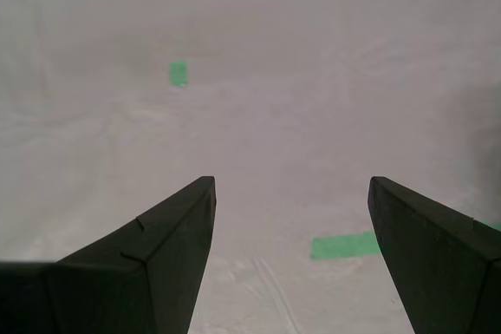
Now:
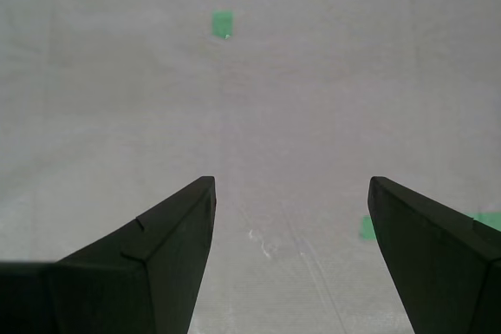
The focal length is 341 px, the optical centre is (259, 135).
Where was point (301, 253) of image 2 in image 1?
[260, 274]
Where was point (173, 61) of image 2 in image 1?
[141, 112]
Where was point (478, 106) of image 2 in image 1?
[417, 126]
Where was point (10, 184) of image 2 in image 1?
[28, 229]
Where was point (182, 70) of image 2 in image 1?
[149, 120]
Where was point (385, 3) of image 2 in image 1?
[322, 35]
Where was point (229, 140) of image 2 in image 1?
[193, 179]
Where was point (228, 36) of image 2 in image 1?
[183, 84]
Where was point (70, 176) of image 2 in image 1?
[71, 219]
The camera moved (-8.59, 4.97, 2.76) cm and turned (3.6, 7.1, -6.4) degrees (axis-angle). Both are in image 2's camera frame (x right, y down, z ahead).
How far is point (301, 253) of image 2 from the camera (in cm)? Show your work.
In image 1: (260, 274)
Lens distortion: small
Corrected for the turn = (260, 274) rotated by (-3.6, -7.1, 6.4) degrees = (200, 298)
Disparity in x = 200 - 301 = -101 px
Pixels from centre = 200 - 259 = -59 px
Depth = (focal length · move right - pixels from centre · move ahead) / disparity = (341 · (-8.59) - (-59) · 2.76) / (-101) = (-2929.19 - (-162.84)) / (-101) = -2766.35 / (-101) = 27.4 cm
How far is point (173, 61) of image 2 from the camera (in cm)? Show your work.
In image 1: (141, 112)
Lens distortion: small
Corrected for the turn = (141, 112) rotated by (-3.6, -7.1, 6.4) degrees = (94, 117)
Disparity in x = 94 - 173 = -79 px
Pixels from centre = 94 - 259 = -165 px
Depth = (focal length · move right - pixels from centre · move ahead) / disparity = (341 · (-8.59) - (-165) · 2.76) / (-79) = (-2929.19 - (-455.4)) / (-79) = -2473.79 / (-79) = 31.3 cm
